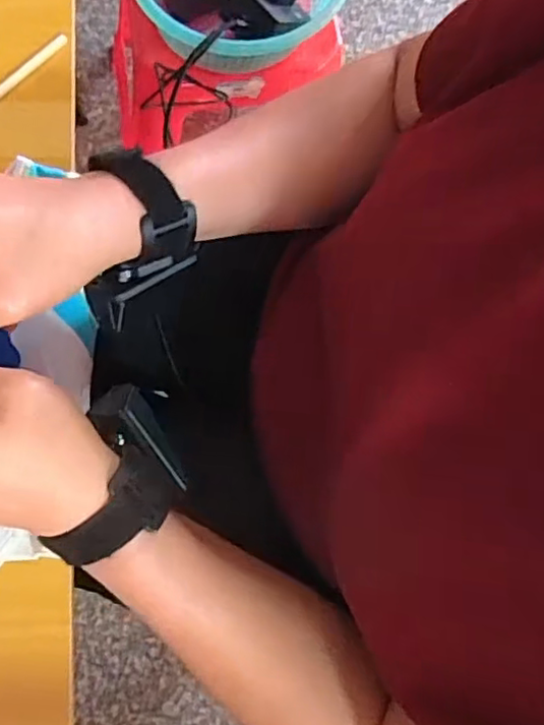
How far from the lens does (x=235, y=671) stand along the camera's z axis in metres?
0.34

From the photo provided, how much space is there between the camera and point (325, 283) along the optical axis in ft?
1.21

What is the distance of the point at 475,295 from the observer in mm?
264

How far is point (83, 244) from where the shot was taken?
30.6 centimetres

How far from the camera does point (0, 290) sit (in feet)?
0.94

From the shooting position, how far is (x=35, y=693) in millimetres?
375

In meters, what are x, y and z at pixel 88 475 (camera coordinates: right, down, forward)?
(-0.091, 0.053, 0.300)

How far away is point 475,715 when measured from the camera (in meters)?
0.26

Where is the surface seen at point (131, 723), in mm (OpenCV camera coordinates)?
(-186, 442, 812)

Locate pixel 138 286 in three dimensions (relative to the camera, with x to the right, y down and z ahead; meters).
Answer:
(-0.081, -0.045, 0.360)

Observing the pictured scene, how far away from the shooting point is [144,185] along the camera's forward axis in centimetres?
32.6

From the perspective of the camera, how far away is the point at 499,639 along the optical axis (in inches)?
9.72
